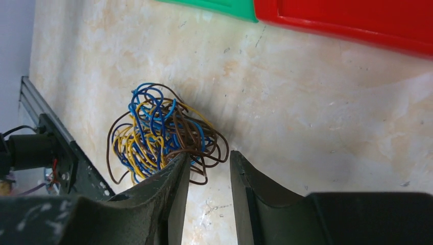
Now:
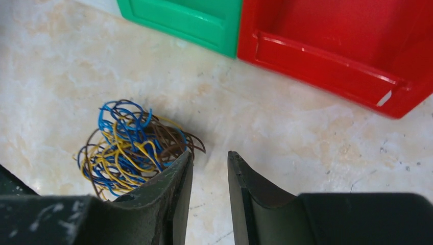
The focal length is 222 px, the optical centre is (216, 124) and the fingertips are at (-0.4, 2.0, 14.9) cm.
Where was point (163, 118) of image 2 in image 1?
[188, 105]
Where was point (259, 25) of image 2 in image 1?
out of view
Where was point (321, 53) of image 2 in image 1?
out of view
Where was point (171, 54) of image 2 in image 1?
[198, 30]
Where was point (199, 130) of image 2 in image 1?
[226, 118]
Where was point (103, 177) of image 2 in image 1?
[127, 159]
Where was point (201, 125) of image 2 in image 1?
[227, 112]
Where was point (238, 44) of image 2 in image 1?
[254, 0]
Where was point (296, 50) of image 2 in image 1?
out of view
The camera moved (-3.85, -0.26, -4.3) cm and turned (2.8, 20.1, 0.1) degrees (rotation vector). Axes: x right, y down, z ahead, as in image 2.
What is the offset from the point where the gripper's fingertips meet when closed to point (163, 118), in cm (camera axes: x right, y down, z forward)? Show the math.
Same point in image 1: (188, 105)
Lens distortion: small
With the camera's turn undone = (188, 105) rotated by (-2.8, -20.1, -0.1) degrees = (102, 115)
Parallax in x = 102 − 163 = -61 px
Pixels from centre = 102 − 216 = -114 px
Depth = (focal length × move right − pixels from centre × move ahead) / parallax = (222 × (-3.85) − (-114) × (-4.3)) / (-61) = (-854.7 − 490.2) / (-61) = -1344.9 / (-61) = 22.0 cm
Right of the camera = (x − centre x) × depth / focal length = (163 − 216) × 22.0 / 222 = -5.3 cm
Down from the camera = (y − centre y) × depth / focal length = (118 − 124) × 22.0 / 222 = -0.6 cm
From the fingertips = (right, down, depth) − fingertips = (-5.3, -0.6, 22.0) − (-0.4, 2.0, 14.9) = (-4.9, -2.6, 7.1) cm
Between the fingers? no
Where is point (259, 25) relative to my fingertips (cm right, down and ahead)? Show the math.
Same point in image 1: out of view, so can't triangulate
Depth ≈ 15.3 cm
Right of the camera = (x − centre x) × depth / focal length = (259 − 216) × 15.3 / 222 = 3.0 cm
Down from the camera = (y − centre y) × depth / focal length = (25 − 124) × 15.3 / 222 = -6.8 cm
From the fingertips = (right, down, depth) − fingertips = (3.0, -6.8, 15.3) − (-0.4, 2.0, 14.9) = (3.4, -8.8, 0.4) cm
Between the fingers? no
